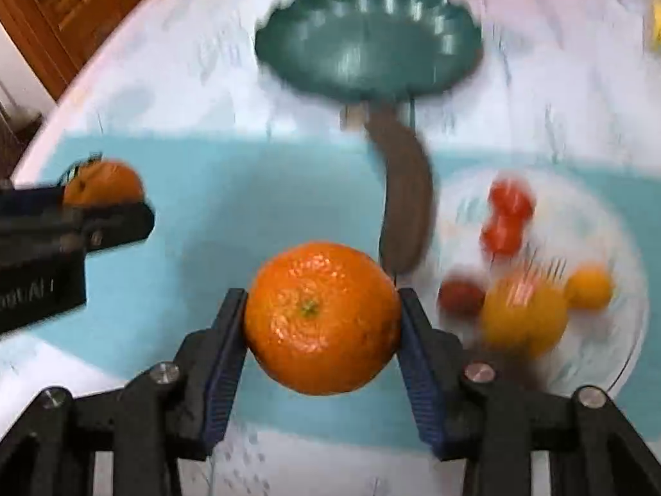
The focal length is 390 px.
Which is it for the large orange @ (x=324, y=308) to reach the dark green scalloped plate @ (x=345, y=42): farther from the camera, or closer to it?
Answer:
farther
Can you confirm whether the large orange @ (x=324, y=308) is wider than 80 mm?
Answer:
no
If the robot picked up the dark green scalloped plate @ (x=345, y=42), which way would it have to carry it in the image to reach the large orange @ (x=324, y=308), down or up?
Answer:
down
